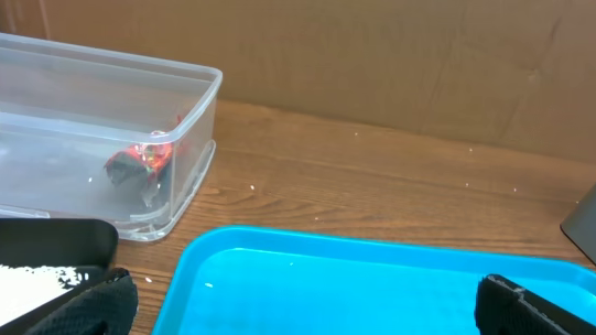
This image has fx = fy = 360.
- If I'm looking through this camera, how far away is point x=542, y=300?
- 8 cm
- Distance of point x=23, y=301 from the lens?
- 25 cm
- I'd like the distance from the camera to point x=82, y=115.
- 45 cm
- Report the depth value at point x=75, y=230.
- 27 cm
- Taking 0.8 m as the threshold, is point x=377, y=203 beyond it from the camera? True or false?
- false
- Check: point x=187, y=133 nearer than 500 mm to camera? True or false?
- true
